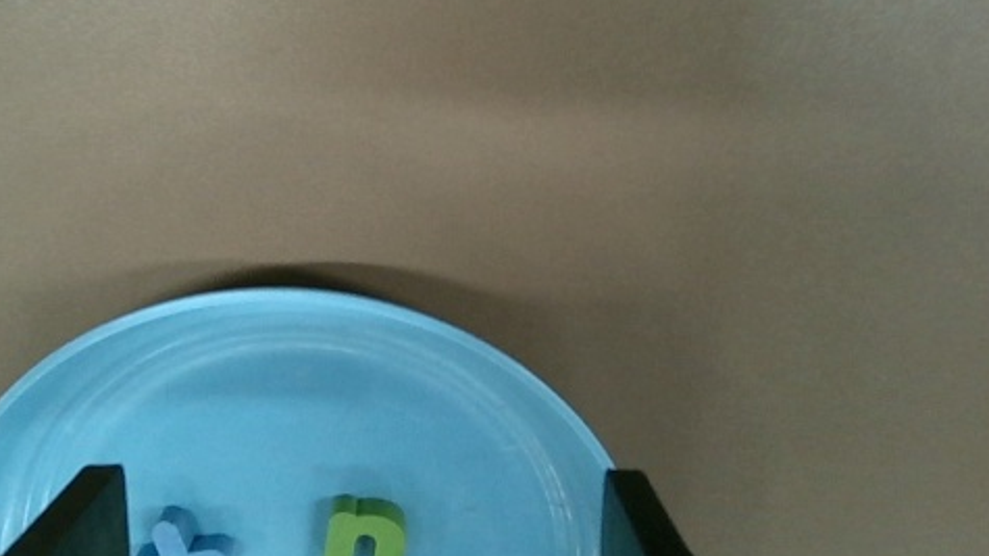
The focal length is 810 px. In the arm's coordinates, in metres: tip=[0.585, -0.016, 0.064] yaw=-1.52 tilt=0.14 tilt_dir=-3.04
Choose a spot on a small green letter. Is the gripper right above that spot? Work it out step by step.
Small green letter: pixel (359, 517)
Where the gripper would land: (376, 377)
Offset right in the picture ~ -0.006 m
Offset up in the picture ~ -0.041 m
Picture right, in the arm's axes = (cos(yaw), sin(yaw)) = (cos(-1.52), sin(-1.52)) = (0.051, -0.999)
Picture up, in the arm's axes = (-sin(yaw), cos(yaw)) = (0.999, 0.051)
Move = offset right * picture right + offset up * picture up = -0.006 * (0.051, -0.999) + (-0.041) * (0.999, 0.051) = (-0.041, 0.004) m
New position = tip + move = (0.585, -0.016) + (-0.041, 0.004) = (0.544, -0.012) m
Distance to move = sqrt((-0.041)**2 + 0.004**2) = 0.041 m
Lined up (within 0.02 m)? 0.041 >= 0.02, so no
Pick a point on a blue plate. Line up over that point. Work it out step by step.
Blue plate: pixel (248, 407)
Where the gripper would land: (376, 377)
Offset right in the picture ~ -0.037 m
Offset up in the picture ~ -0.009 m
Picture right, in the arm's axes = (cos(yaw), sin(yaw)) = (cos(-1.52), sin(-1.52)) = (0.051, -0.999)
Picture up, in the arm's axes = (-sin(yaw), cos(yaw)) = (0.999, 0.051)
Move = offset right * picture right + offset up * picture up = -0.037 * (0.051, -0.999) + (-0.009) * (0.999, 0.051) = (-0.011, 0.037) m
New position = tip + move = (0.585, -0.016) + (-0.011, 0.037) = (0.574, 0.021) m
Distance to move = sqrt((-0.011)**2 + 0.037**2) = 0.039 m
Lined up to begin with (within 0.02 m)? 0.039 >= 0.02, so no
